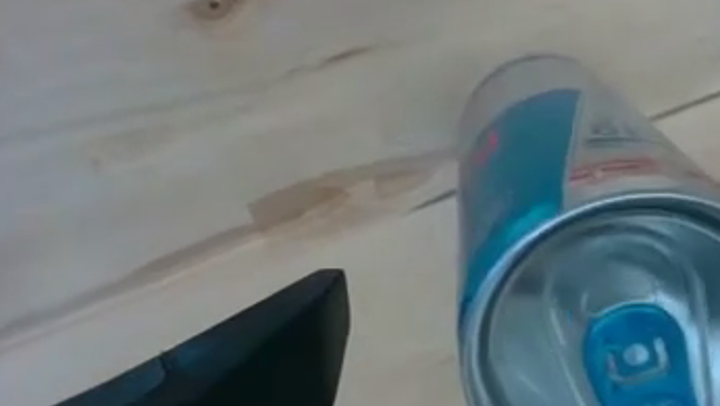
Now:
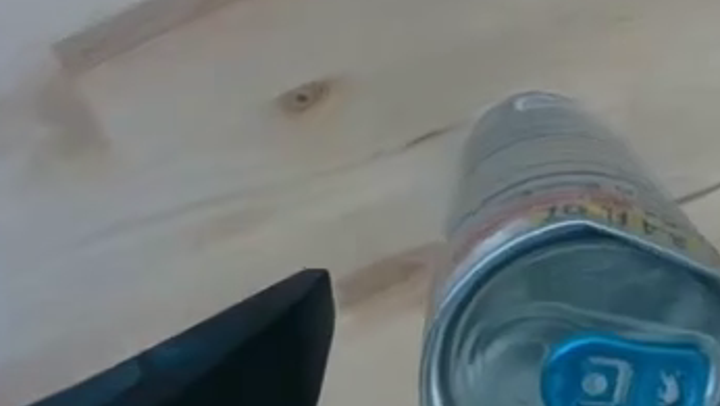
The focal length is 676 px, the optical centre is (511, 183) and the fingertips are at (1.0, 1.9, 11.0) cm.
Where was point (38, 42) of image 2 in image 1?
out of view
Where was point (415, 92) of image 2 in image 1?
[338, 6]
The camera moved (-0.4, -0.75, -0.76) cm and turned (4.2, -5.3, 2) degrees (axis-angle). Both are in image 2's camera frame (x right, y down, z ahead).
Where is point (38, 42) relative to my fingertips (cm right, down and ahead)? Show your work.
Same point in image 1: out of view, so can't triangulate
Depth: about 21.9 cm
Right of the camera: about -15.5 cm
Down from the camera: about -4.6 cm
From the fingertips = (right, down, depth) - fingertips = (-15.5, -4.6, 21.9) - (1.0, 1.9, 11.0) = (-16.5, -6.5, 10.9) cm
Between the fingers? no
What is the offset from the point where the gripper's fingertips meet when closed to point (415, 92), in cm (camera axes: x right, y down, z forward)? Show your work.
Same point in image 1: (338, 6)
Lens distortion: small
Corrected for the turn = (338, 6) rotated by (-4.2, 5.3, -2) degrees = (400, 66)
Parallax in y = 66 - 92 = -26 px
Pixels from centre = 66 - 183 = -117 px
Depth = (focal length * move down - pixels from centre * move ahead) / parallax = (676 * (-0.75) - (-117) * (-0.76)) / (-26) = (-507 - 88.92) / (-26) = -595.92 / (-26) = 22.9 cm
Right of the camera = (x - centre x) * depth / focal length = (415 - 511) * 22.9 / 676 = -3.3 cm
Down from the camera = (y - centre y) * depth / focal length = (92 - 183) * 22.9 / 676 = -3.1 cm
From the fingertips = (right, down, depth) - fingertips = (-3.3, -3.1, 22.9) - (1.0, 1.9, 11.0) = (-4.3, -5.0, 11.9) cm
Between the fingers? no
